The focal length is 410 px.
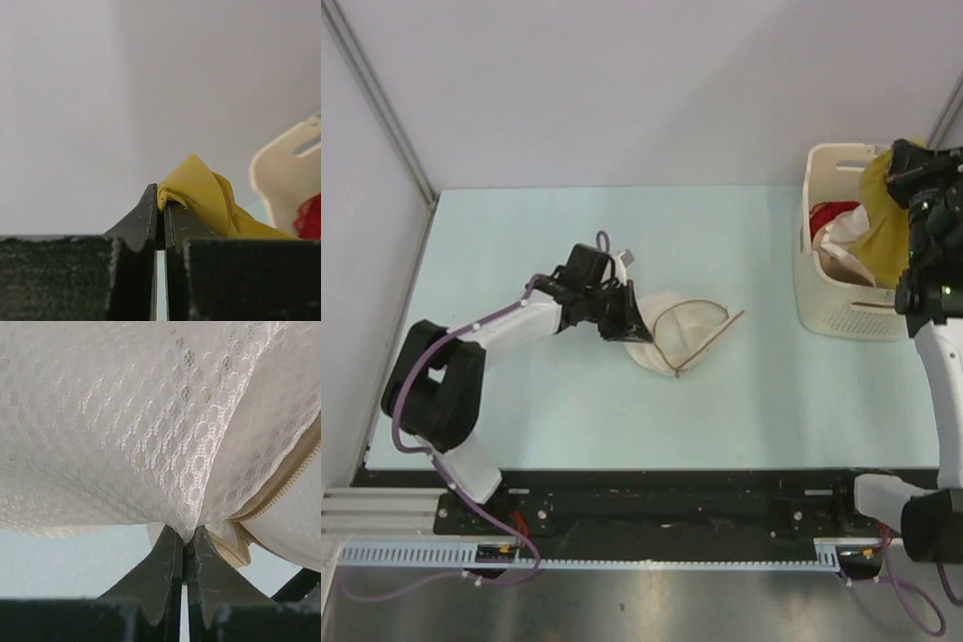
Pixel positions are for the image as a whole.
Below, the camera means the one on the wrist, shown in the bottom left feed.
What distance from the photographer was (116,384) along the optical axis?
115mm

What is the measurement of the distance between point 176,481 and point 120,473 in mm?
16

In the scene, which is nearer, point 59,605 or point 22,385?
point 59,605

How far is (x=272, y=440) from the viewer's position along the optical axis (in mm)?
119

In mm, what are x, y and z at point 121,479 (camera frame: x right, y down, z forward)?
(-11, -1, 116)

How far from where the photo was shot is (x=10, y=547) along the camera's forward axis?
199 millimetres

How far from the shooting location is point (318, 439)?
12.2 cm

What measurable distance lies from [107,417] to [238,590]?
0.059 metres

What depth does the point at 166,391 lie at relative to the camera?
0.368ft

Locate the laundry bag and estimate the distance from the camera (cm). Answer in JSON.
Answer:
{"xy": [92, 386], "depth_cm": 11.5}

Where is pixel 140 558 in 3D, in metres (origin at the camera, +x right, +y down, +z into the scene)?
(-0.012, 0.048, 0.253)

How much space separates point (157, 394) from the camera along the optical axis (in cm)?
11.2

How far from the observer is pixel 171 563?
0.101 metres

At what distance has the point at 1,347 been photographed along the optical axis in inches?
4.82

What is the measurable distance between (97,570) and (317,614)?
0.213 meters

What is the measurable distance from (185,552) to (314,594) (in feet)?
1.190

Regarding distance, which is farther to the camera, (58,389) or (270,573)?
(270,573)
